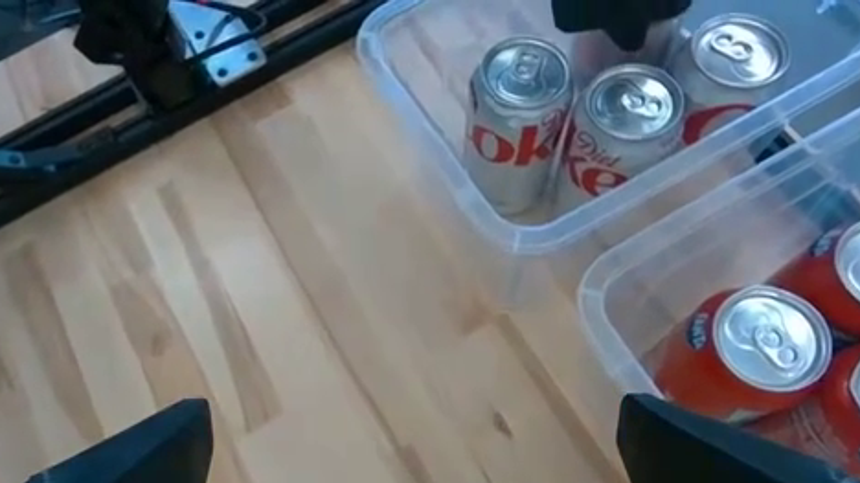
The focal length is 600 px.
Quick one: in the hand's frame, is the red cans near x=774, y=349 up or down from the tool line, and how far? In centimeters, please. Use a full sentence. For the arm to point straight at the red cans near x=774, y=349, its up/down shift in gripper coordinates is 5.5 centimetres down.
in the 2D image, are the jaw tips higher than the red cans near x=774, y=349 No.
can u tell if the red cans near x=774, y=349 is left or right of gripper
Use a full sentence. In the photo, the red cans near x=774, y=349 are found to the right of the gripper.
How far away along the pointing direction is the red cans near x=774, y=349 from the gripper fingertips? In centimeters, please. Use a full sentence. The forward offset of the red cans near x=774, y=349 from the gripper's fingertips along the tool axis is 17.2 centimetres.
